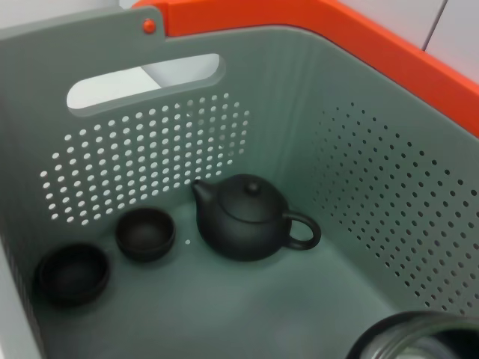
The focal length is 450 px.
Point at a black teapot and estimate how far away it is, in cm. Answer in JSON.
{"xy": [245, 217], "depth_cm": 36.6}
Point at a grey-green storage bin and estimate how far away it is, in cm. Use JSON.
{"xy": [292, 112], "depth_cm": 37.8}
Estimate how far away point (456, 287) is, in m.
0.32
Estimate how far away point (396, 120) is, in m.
0.31
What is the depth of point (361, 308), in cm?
37.2
